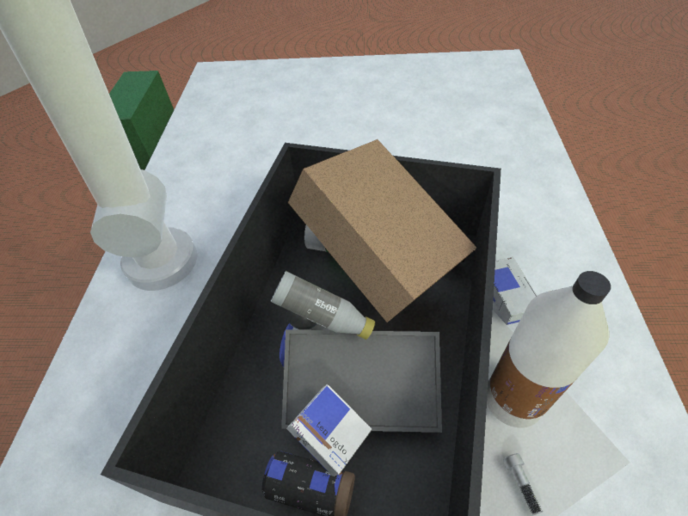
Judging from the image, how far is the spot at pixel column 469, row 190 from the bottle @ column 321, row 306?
378 mm
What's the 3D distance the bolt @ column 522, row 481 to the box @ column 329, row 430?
270 mm
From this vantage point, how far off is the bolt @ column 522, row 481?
576 mm
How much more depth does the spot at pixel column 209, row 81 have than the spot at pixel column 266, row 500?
725 mm
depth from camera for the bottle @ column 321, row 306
587 mm
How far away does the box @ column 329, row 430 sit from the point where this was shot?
557 mm
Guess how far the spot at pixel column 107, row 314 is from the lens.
806 mm
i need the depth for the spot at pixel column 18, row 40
494 mm
